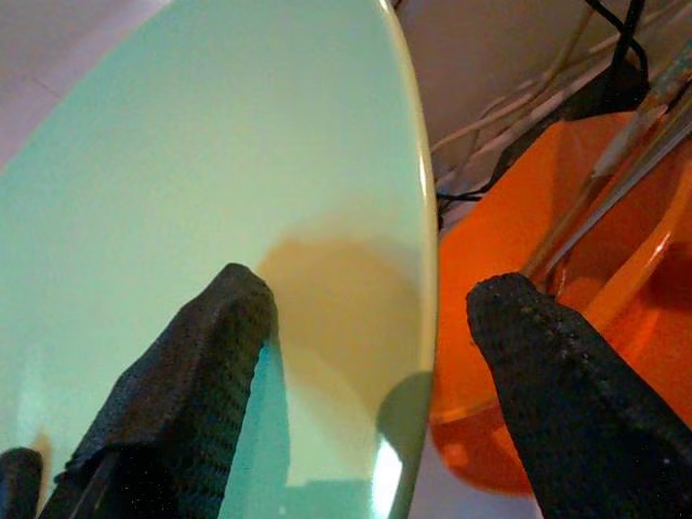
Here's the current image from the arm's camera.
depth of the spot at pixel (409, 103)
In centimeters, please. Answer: Approximately 9.3 centimeters
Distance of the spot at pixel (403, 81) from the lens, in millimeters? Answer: Approximately 95 millimeters
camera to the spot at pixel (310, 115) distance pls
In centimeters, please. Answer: Approximately 11.4 centimeters
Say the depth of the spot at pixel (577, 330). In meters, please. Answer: Approximately 0.072 meters
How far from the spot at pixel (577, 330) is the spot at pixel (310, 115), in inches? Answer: Approximately 3.2 inches
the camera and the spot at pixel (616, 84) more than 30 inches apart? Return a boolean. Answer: False
